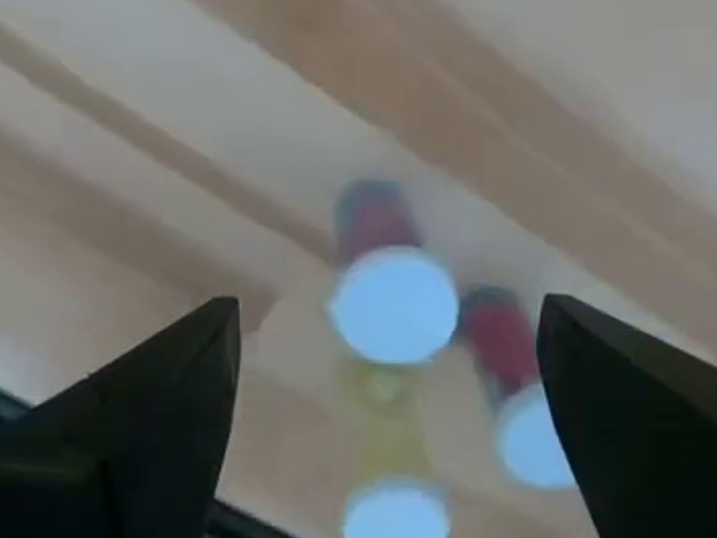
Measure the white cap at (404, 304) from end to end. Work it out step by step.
True size: about 2.7 cm
Edges: (332, 304), (458, 304)
Size in the image = 458 - 332 = 126 px
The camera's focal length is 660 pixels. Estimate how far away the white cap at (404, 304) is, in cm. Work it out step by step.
Distance = focal length * true size / size in the image = 660 * 2.7 / 126 = 14.1 cm
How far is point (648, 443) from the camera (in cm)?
7.5
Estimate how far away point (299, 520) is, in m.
0.22
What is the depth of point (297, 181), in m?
0.19
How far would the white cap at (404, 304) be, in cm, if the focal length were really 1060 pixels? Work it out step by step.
Distance = focal length * true size / size in the image = 1060 * 2.7 / 126 = 22.7 cm
